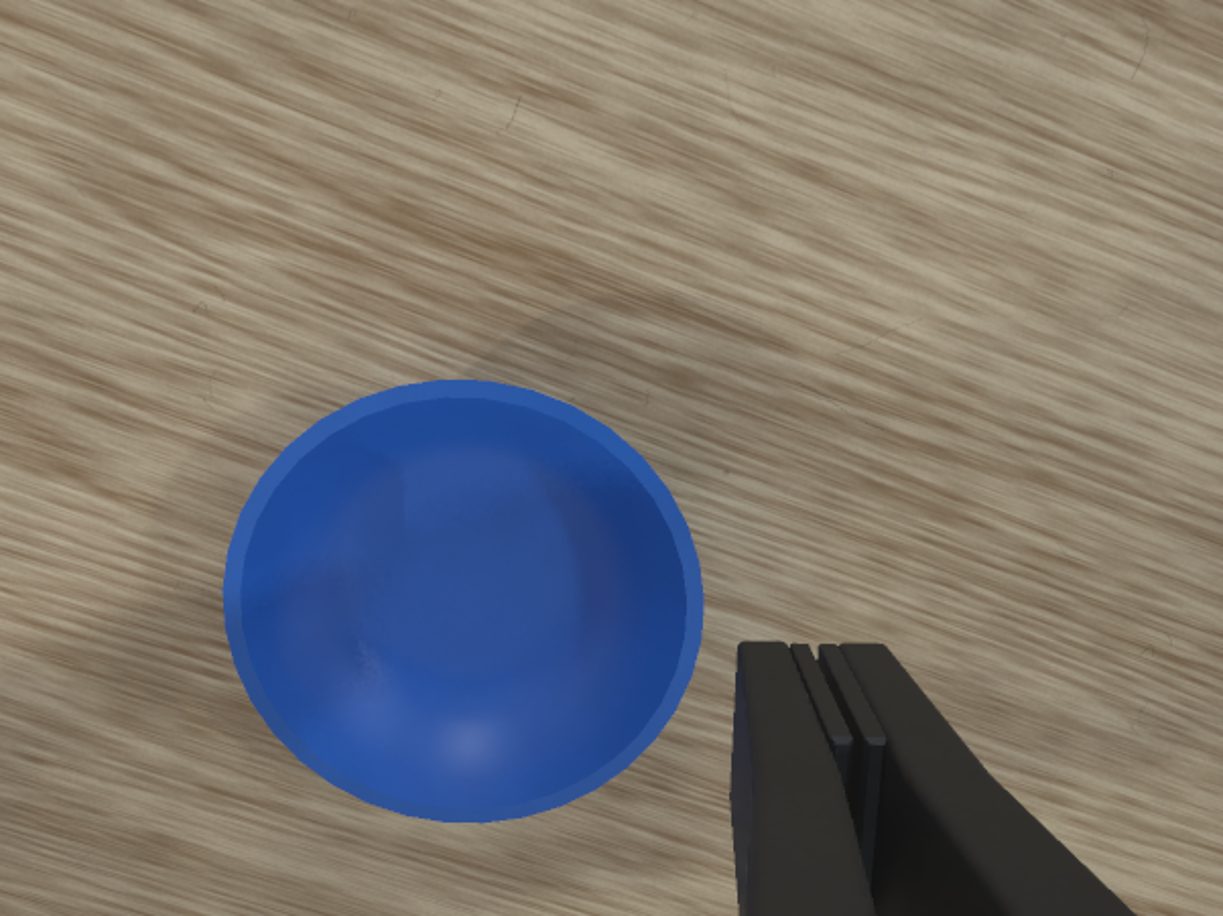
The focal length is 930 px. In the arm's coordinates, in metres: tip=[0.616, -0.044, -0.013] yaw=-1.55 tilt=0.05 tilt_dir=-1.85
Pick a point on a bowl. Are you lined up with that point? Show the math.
Bowl: pixel (464, 602)
Going straight down, the gripper lands at: (708, 513)
Error right in the picture ≈ -0.047 m
Error up in the picture ≈ -0.017 m
Picture right, in the arm's axes = (cos(yaw), sin(yaw)) = (cos(-1.55), sin(-1.55)) = (0.021, -1.000)
Picture up, in the arm's axes = (-sin(yaw), cos(yaw)) = (1.000, 0.021)
Move = error right × picture right + error up × picture up = -0.047 × (0.021, -1.000) + (-0.017) × (1.000, 0.021) = (-0.018, 0.047) m
Goal = tip + move = (0.616, -0.044) + (-0.018, 0.047) = (0.598, 0.003) m
Distance to move = √((-0.018)² + 0.047²) = 0.050 m
Lined up (within 0.02 m)? 0.050 ≥ 0.02, so no
